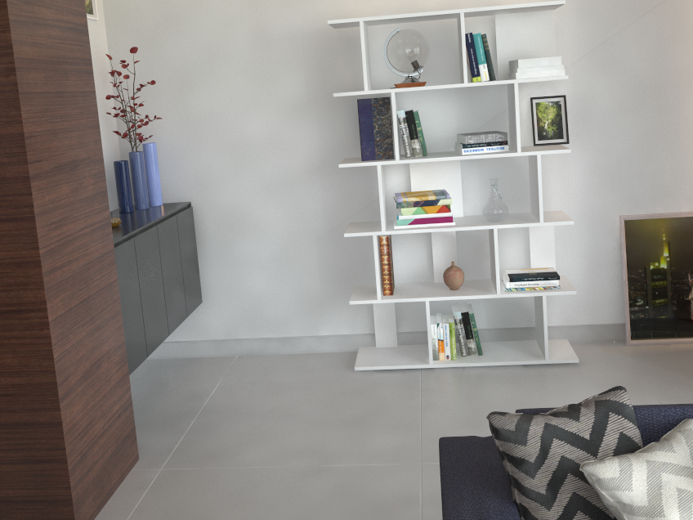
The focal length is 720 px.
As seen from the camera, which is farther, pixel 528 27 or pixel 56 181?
pixel 528 27

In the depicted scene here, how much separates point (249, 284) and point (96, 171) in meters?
1.51

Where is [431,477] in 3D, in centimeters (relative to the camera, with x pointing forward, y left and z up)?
(284, -32, -81)

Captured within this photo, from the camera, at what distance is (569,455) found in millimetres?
1721

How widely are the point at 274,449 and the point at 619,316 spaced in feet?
6.68

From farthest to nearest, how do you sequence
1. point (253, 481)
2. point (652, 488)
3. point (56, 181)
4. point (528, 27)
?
point (528, 27) > point (253, 481) > point (56, 181) > point (652, 488)

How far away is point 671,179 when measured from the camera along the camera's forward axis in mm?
3779

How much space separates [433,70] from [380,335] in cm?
149

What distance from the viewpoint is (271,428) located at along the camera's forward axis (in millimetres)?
3337

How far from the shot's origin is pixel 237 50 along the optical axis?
3.84 meters

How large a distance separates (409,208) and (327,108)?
0.73m

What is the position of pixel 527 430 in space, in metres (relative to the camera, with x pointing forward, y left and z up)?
(1.72, -0.42, -0.39)

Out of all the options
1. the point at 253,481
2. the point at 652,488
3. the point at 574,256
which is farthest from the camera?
the point at 574,256

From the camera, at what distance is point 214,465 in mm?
3051

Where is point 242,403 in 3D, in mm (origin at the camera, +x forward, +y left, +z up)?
(3617, 507, -692)

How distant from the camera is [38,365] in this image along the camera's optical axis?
248cm

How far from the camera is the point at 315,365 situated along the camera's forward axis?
4.02 metres

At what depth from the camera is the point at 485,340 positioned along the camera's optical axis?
408 cm

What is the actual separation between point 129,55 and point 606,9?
8.44ft

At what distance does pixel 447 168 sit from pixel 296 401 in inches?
56.4

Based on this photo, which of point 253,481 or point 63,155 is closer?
point 63,155

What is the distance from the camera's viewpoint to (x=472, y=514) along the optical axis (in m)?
1.70

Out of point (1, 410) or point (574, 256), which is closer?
point (1, 410)
